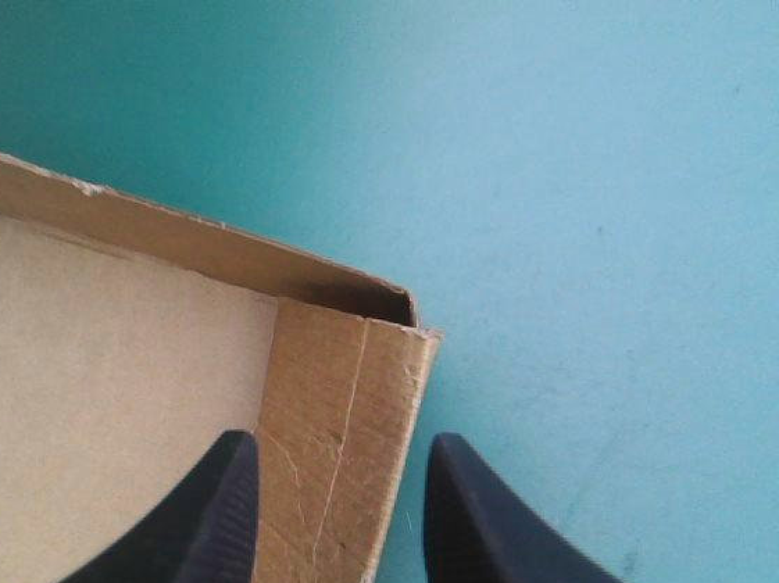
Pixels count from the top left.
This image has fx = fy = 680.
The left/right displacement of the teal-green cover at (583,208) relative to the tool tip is 11 cm to the right.
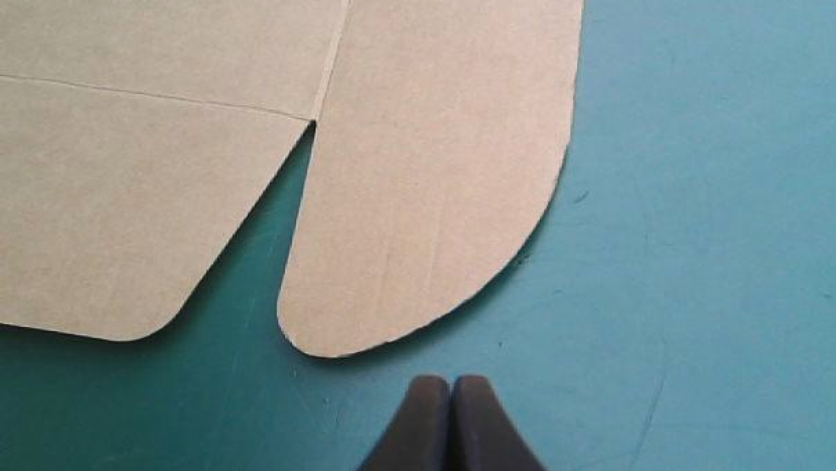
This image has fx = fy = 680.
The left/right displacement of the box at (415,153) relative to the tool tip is 1 cm to the left.
